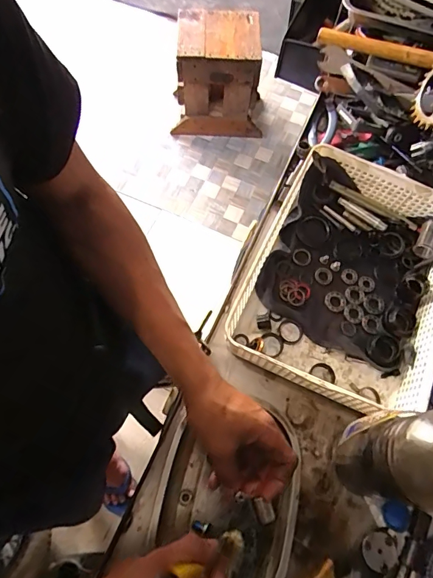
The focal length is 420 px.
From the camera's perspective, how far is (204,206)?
5.439ft

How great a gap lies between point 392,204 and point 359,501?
41.6cm

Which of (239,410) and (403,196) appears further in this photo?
(403,196)

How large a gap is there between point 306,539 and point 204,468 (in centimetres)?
14.0

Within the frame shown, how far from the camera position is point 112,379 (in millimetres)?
542

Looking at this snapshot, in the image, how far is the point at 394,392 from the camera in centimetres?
55.5

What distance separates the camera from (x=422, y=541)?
0.495 meters

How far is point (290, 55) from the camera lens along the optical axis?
3.455 feet

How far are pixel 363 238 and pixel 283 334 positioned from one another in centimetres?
19.6

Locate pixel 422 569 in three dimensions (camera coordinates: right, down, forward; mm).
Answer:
(229, 310, 484)

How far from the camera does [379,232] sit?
632mm

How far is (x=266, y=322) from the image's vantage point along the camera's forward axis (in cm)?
57.3

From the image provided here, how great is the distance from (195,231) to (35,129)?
4.396 ft

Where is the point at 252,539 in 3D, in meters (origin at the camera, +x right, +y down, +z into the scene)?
(0.042, 0.284, 0.501)

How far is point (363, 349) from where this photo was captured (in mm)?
570

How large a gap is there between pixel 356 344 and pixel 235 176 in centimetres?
125.5

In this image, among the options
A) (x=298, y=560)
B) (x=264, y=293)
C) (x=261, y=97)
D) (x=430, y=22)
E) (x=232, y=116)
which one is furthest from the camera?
(x=261, y=97)

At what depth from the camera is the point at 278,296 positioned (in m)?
0.591

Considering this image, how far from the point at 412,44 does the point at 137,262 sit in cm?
66.0

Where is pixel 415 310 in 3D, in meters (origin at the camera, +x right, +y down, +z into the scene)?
(0.276, 0.029, 0.577)

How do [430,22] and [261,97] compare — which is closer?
[430,22]

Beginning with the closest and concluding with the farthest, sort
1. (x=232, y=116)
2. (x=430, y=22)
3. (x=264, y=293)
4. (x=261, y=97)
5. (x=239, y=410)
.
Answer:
(x=239, y=410), (x=264, y=293), (x=430, y=22), (x=232, y=116), (x=261, y=97)

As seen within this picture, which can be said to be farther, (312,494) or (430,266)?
(430,266)
